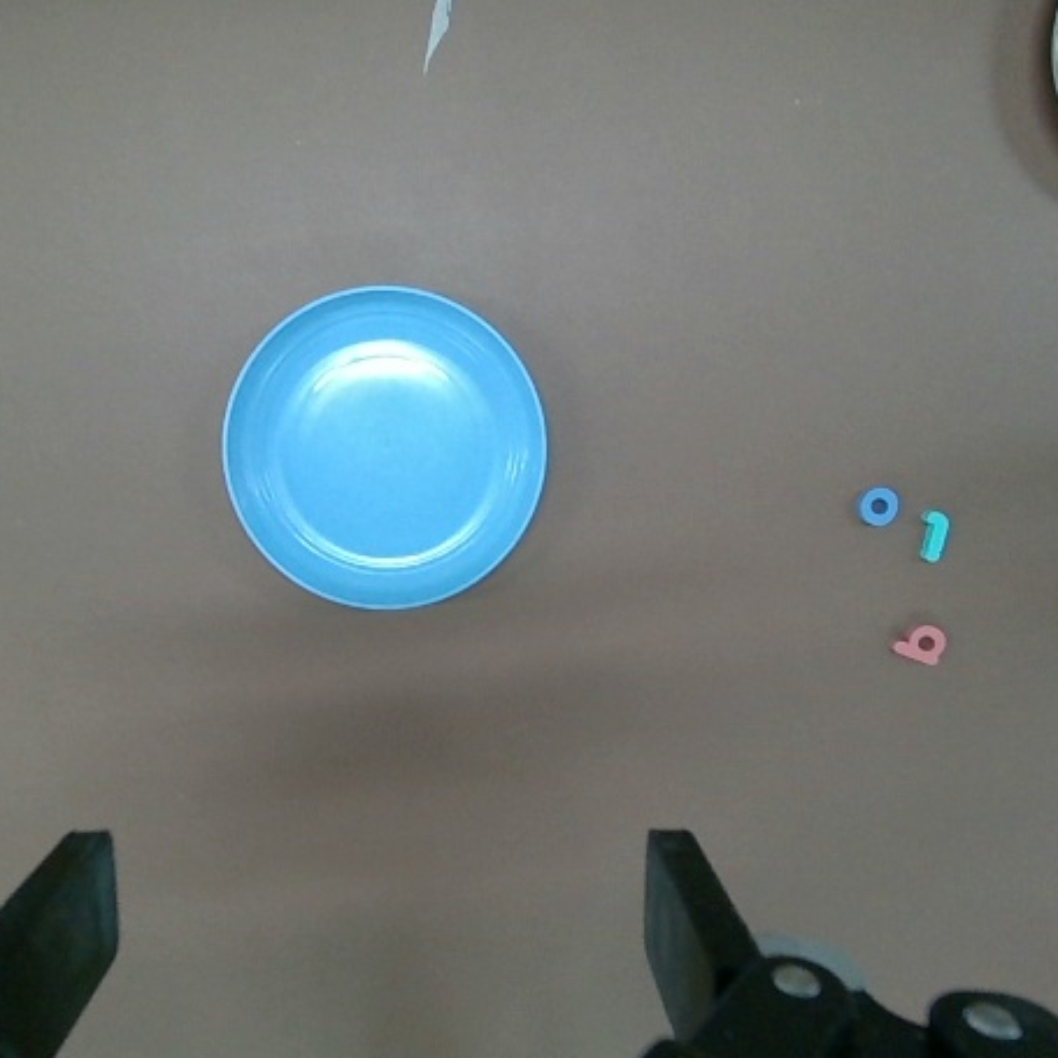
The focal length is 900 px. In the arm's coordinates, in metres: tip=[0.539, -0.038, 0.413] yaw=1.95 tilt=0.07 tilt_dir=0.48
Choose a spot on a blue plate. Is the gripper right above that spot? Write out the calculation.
Blue plate: at (382, 442)
Going straight down, the gripper lands at: (419, 505)
Offset right in the picture ≈ -0.022 m
Offset up in the picture ≈ 0.039 m
Picture right, in the arm's axes = (cos(yaw), sin(yaw)) = (cos(1.95), sin(1.95)) = (-0.370, 0.929)
Picture up, in the arm's axes = (-sin(yaw), cos(yaw)) = (-0.929, -0.370)
Move = offset right × picture right + offset up × picture up = -0.022 × (-0.370, 0.929) + 0.039 × (-0.929, -0.370) = (-0.028, -0.035) m
Goal = tip + move = (0.539, -0.038) + (-0.028, -0.035) = (0.511, -0.073) m
Distance to move = √((-0.028)² + (-0.035)²) = 0.045 m
Lined up (within 0.02 m)? 0.045 ≥ 0.02, so no
